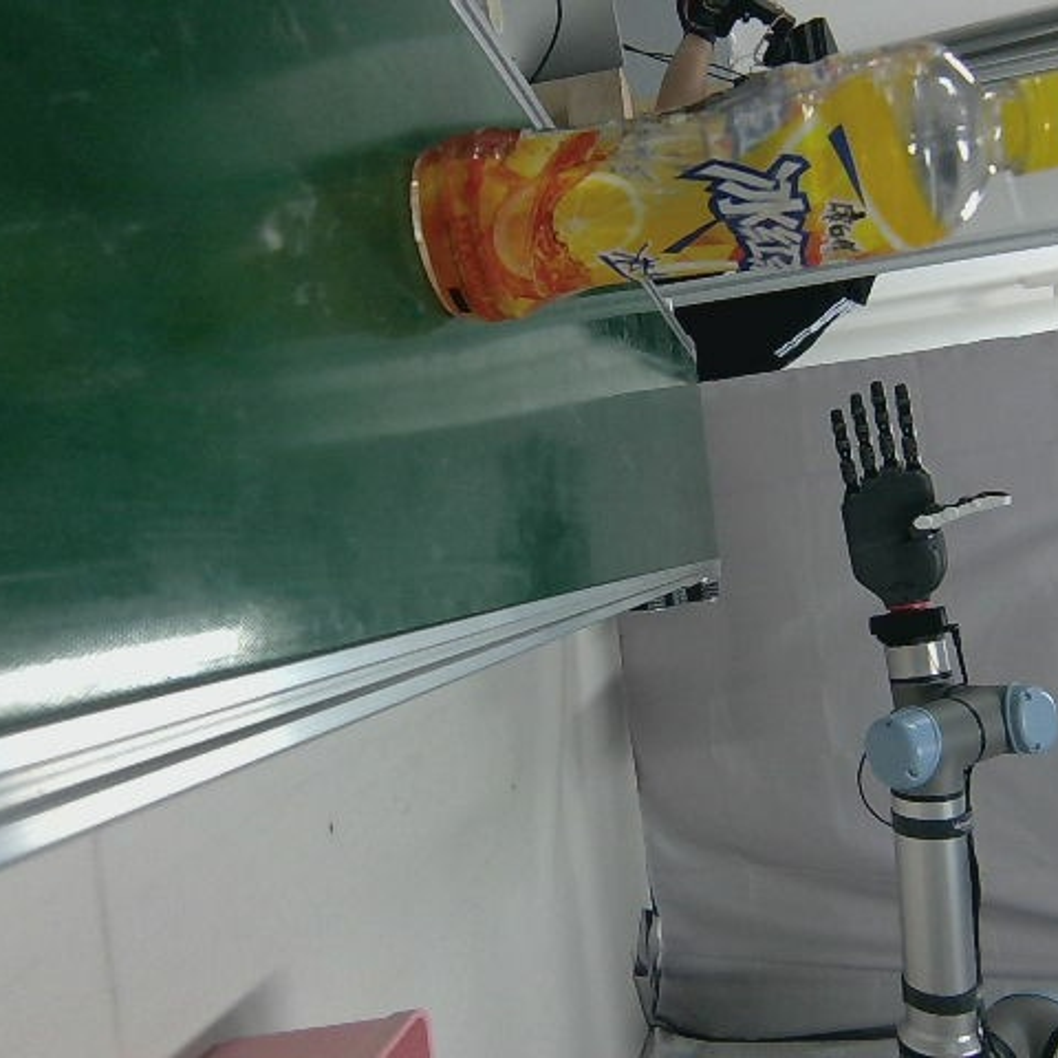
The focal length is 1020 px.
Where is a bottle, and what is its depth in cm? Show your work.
Location: (834, 159)
Edge pixels: (731, 90), (768, 267)
Span in the image = √((768 − 731)² + (267 − 90)²) = 181 px
True span ≈ 5.8 cm
Distance from the camera = focal length × true span ÷ span in the image = 1020 × 5.8 ÷ 181 = 32.7 cm
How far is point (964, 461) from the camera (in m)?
1.482
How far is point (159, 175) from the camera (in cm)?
19.8
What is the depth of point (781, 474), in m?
1.512
